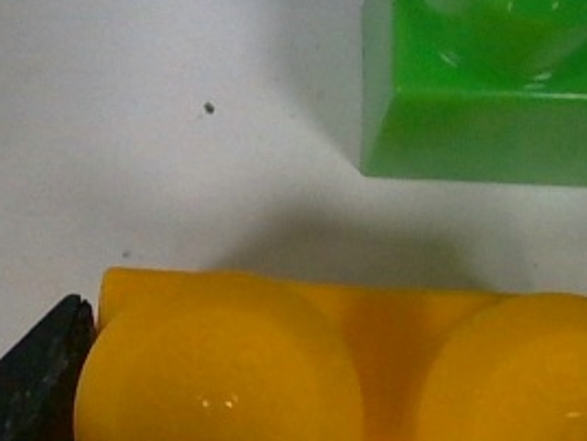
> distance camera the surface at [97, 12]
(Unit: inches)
5.8
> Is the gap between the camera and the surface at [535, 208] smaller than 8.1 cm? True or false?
false
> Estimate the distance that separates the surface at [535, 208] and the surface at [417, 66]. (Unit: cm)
4.5
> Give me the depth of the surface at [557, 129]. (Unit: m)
0.116
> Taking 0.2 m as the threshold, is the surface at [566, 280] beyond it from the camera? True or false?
false
